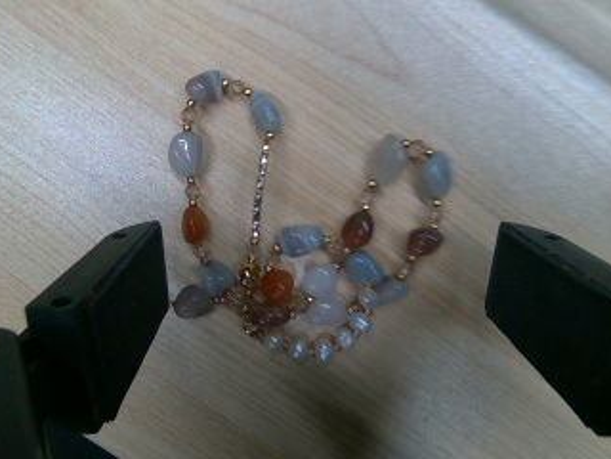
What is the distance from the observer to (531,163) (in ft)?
0.34

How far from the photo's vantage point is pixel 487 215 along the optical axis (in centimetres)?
10.6

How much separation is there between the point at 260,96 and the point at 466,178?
0.06 metres

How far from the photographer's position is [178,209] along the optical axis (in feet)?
0.35

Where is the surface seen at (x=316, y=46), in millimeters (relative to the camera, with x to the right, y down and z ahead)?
(2, -44, 101)

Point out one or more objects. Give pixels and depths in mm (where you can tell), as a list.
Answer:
- table (31, 98): 105 mm
- bead bracelet (308, 259)

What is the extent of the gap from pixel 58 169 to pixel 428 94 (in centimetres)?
9.7

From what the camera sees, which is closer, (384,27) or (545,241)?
(545,241)

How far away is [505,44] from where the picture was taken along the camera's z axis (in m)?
0.10

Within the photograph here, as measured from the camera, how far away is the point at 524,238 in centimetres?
8.1

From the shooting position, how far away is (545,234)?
0.08 m

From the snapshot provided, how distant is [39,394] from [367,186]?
80 mm

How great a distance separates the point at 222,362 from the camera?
11.4 centimetres

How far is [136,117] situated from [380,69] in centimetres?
6.3

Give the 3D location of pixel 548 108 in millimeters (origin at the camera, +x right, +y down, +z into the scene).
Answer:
(59, -29, 102)

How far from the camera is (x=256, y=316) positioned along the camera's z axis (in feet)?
0.36

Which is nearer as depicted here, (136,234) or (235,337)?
(136,234)
